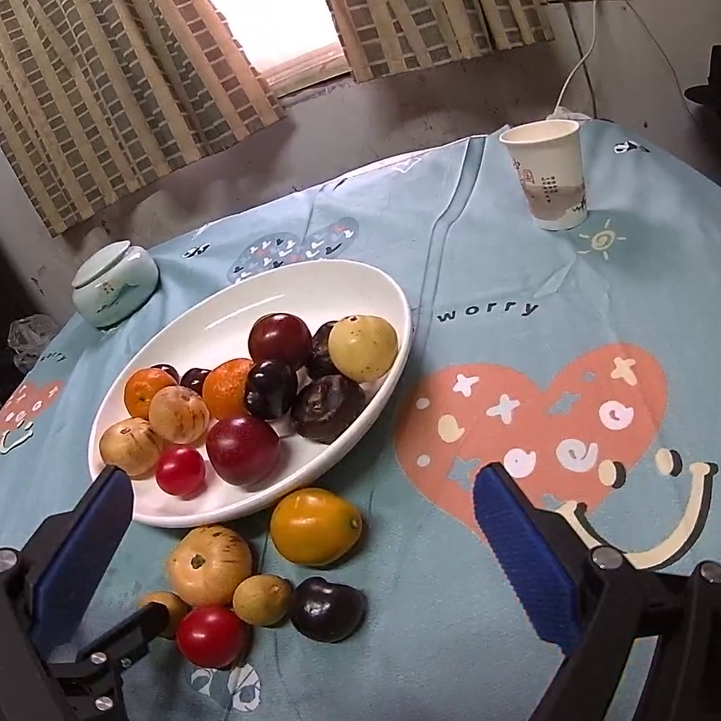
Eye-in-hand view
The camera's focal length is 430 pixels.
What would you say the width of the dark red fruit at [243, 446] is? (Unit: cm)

I'd put it at 3.9 centimetres.

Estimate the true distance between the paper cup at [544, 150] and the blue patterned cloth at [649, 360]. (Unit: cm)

Looks like 18.2 centimetres.

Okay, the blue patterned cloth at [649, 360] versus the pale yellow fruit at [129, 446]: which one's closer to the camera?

The nearer one is the blue patterned cloth.

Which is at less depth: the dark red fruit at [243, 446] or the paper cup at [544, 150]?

The dark red fruit, I think.

